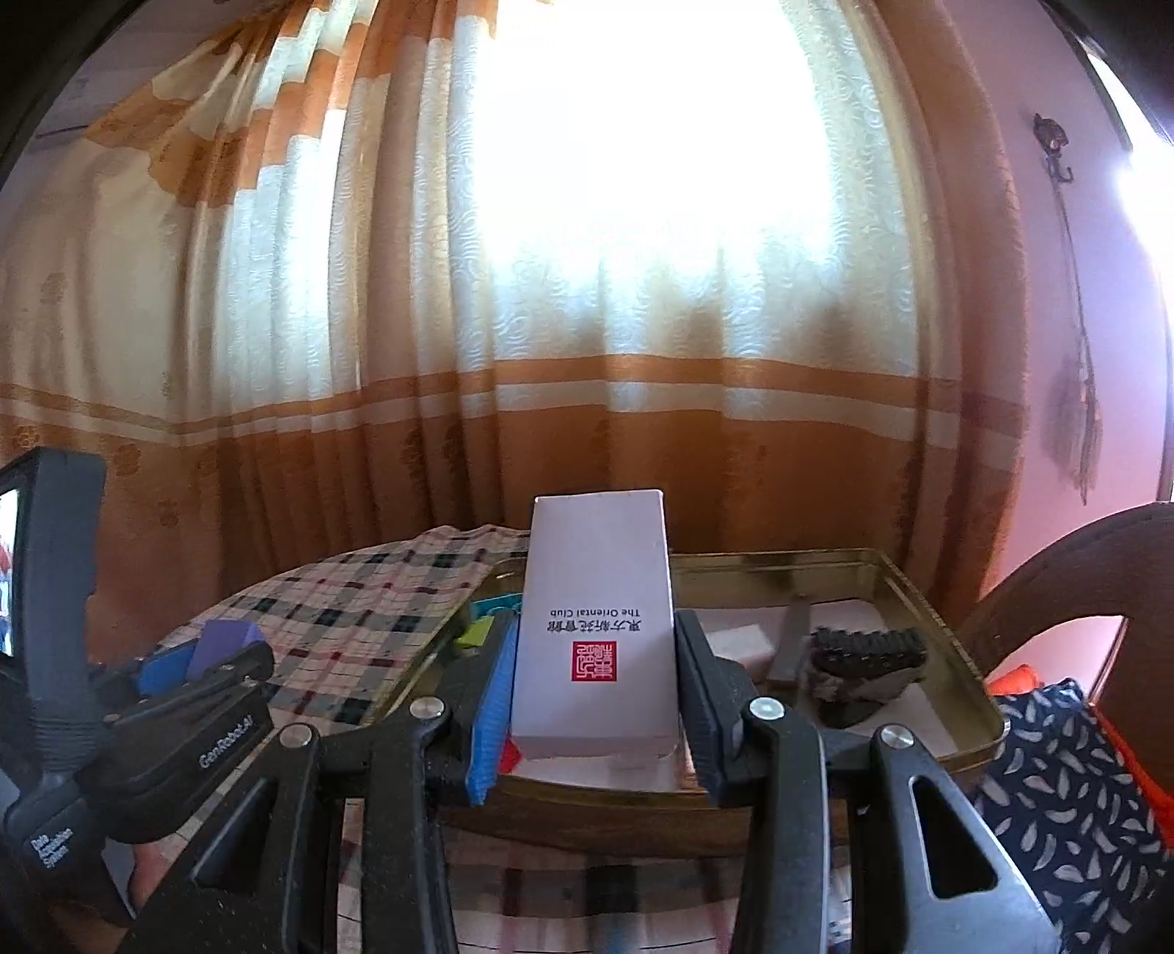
[request] width of the white carton?
[reply] 3.9 cm
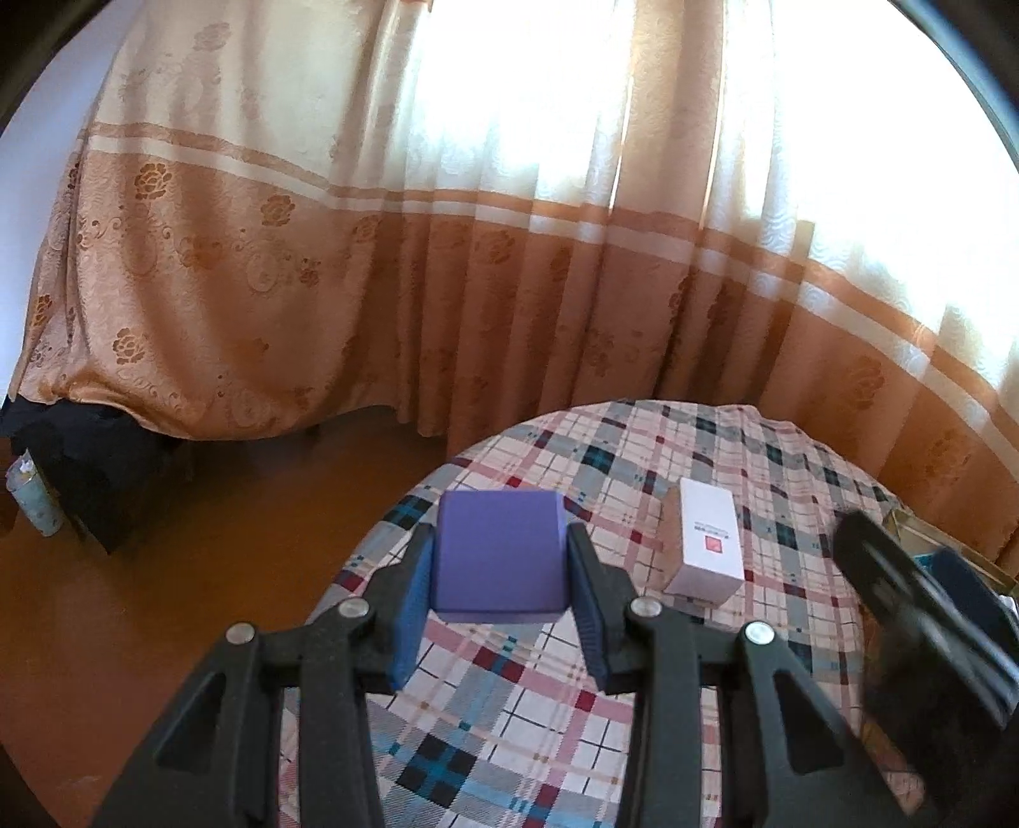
[request] width of the purple block?
[reply] 3.7 cm
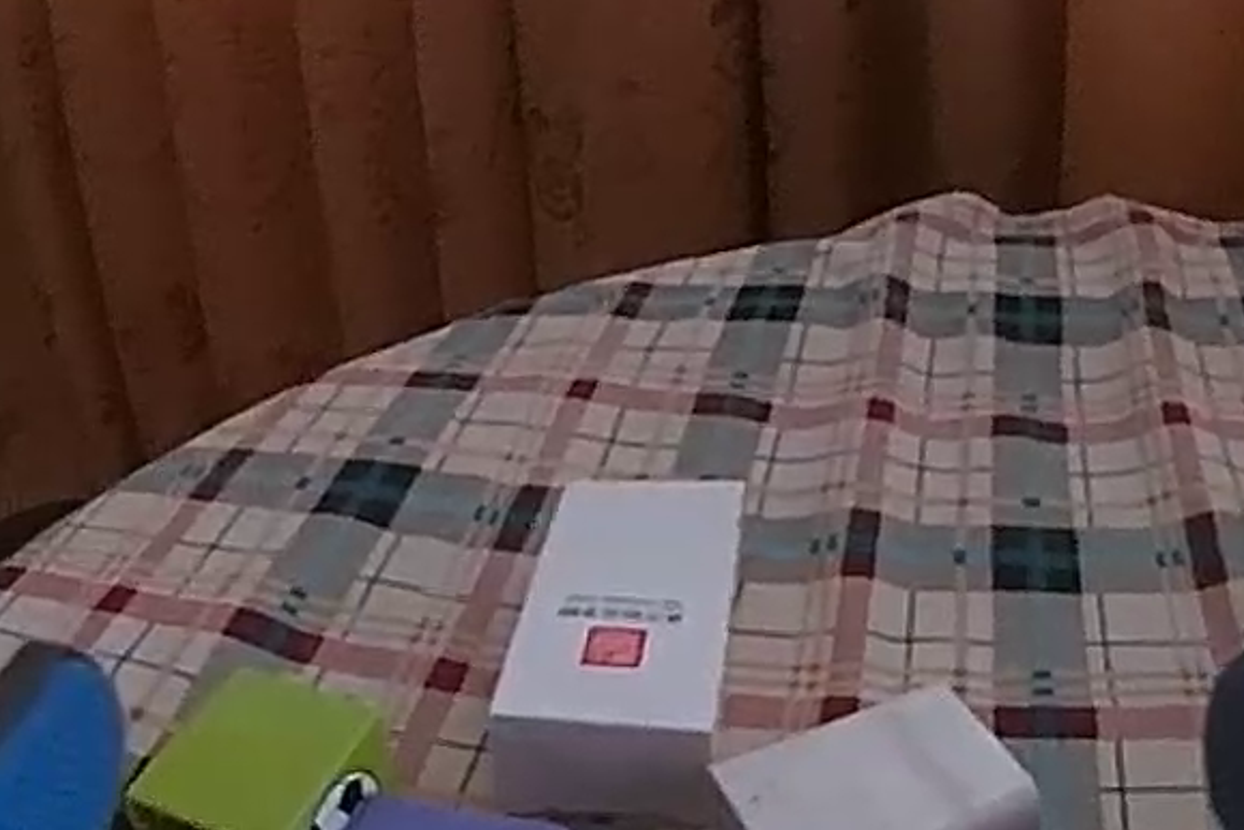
[request] width of the white box seen at column 606, row 706?
[reply] 4.0 cm
